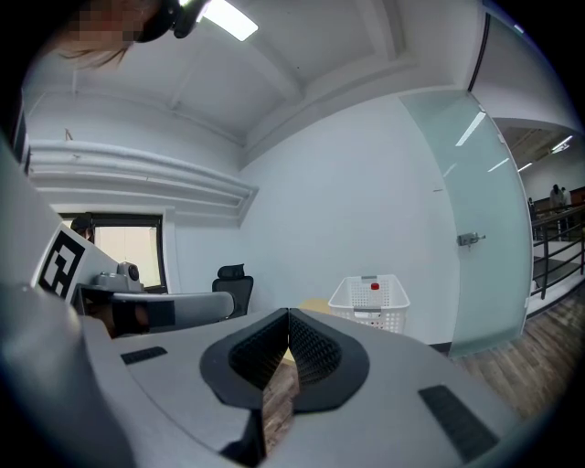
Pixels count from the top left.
What's the depth to the spot at [217, 213]? A rough figure will do. Don't use digits.
=> One hundred seventy-three centimetres.
What is the distance between the camera and the spot at [257, 164]? A rough figure will do. Don't use digits.
=> One hundred seventy-seven centimetres.
distance from camera to the spot at [167, 305]? A rough figure will do. Don't use digits.
=> Eight centimetres.
From where the camera is, is the spot at [219, 127] the more distant one compared to the spot at [319, 137]?
=> Yes.
